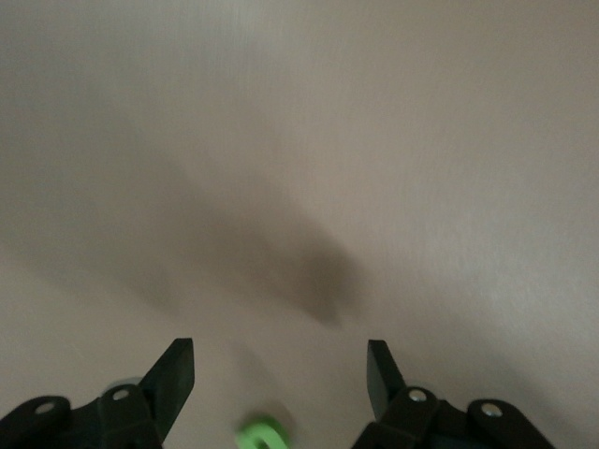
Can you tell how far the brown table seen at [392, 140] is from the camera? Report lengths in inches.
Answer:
6.7 inches
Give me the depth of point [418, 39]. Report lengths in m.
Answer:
0.162 meters
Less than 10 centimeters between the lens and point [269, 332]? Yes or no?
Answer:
no
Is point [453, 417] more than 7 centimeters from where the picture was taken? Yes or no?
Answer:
yes
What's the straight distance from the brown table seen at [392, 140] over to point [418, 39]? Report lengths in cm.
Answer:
4.5 centimeters
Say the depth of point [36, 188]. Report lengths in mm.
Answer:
179 millimeters
